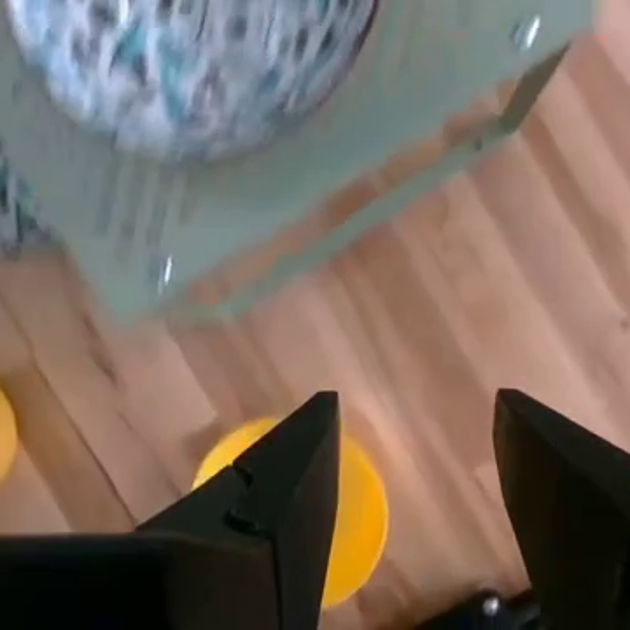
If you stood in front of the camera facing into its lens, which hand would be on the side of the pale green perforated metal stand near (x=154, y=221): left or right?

right

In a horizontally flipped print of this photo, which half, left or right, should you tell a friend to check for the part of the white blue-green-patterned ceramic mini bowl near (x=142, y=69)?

right

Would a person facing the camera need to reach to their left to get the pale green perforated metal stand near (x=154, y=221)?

no

